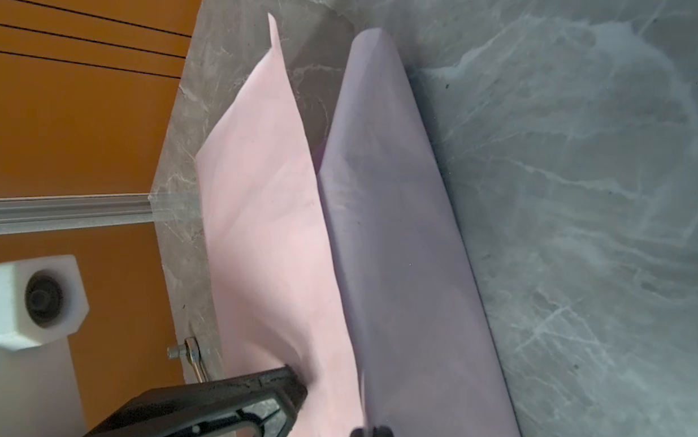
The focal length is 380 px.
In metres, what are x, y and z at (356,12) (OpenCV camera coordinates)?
(0.005, -0.115, 0.231)

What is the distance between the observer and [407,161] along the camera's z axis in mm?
166

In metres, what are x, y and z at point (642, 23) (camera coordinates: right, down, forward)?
(0.095, -0.059, 0.119)

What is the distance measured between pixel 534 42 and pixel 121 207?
31.96 inches

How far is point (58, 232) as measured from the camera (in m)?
0.720

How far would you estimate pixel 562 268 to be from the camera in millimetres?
144

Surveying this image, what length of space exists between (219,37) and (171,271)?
0.401 metres

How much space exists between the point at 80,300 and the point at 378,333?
134 millimetres

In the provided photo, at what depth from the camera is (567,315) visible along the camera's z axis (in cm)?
14.3

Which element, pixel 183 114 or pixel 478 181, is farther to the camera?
pixel 183 114

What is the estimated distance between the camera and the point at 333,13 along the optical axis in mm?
250

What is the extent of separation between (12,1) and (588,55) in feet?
1.735

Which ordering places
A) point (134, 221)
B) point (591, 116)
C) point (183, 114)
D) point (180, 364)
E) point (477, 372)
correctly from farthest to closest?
point (134, 221) > point (180, 364) > point (183, 114) > point (477, 372) > point (591, 116)

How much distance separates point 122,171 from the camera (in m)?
0.711

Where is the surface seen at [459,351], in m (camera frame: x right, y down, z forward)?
(0.046, 0.051, 0.153)

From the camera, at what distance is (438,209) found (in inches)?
6.73

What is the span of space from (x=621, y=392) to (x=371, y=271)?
0.099 meters

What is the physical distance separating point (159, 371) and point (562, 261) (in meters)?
0.712

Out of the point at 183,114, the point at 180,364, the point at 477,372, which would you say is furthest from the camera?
the point at 180,364

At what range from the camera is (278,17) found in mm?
307

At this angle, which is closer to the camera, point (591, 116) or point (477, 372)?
point (591, 116)

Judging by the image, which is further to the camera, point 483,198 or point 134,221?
point 134,221

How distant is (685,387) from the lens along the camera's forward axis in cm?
11.5
